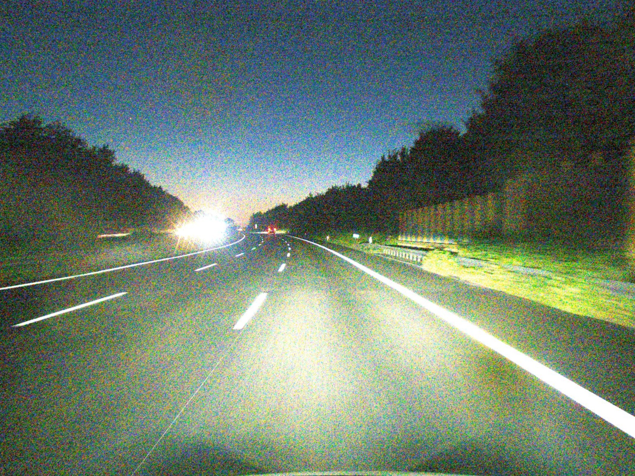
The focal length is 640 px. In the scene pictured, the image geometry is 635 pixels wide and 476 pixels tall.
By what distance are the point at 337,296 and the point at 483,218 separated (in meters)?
13.8

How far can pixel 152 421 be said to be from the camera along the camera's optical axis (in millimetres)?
5413

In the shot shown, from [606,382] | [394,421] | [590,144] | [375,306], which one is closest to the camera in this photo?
[394,421]

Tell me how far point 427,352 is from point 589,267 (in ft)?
22.0

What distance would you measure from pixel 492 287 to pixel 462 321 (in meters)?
8.27

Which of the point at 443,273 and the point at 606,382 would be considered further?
the point at 443,273

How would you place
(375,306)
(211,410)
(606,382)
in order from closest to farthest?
(211,410) < (606,382) < (375,306)

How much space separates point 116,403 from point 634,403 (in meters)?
4.84

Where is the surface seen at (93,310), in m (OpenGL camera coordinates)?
(-4.59, -1.42, -13.29)

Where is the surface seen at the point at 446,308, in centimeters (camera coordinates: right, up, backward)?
(278, -144, -1378)

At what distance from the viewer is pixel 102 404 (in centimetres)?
591

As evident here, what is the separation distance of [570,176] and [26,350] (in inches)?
590

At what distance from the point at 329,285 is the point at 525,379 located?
1356 centimetres

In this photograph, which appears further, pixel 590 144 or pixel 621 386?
pixel 590 144

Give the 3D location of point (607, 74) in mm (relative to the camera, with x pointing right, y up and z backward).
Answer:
(8322, 4470, -18134)

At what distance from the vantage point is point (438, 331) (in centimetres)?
1038

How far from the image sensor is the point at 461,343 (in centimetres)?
938

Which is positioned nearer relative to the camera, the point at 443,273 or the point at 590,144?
the point at 590,144

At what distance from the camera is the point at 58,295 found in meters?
16.9

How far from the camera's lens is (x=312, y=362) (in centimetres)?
784

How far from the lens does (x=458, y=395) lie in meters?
6.20

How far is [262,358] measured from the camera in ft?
26.7

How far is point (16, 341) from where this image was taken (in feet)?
31.2
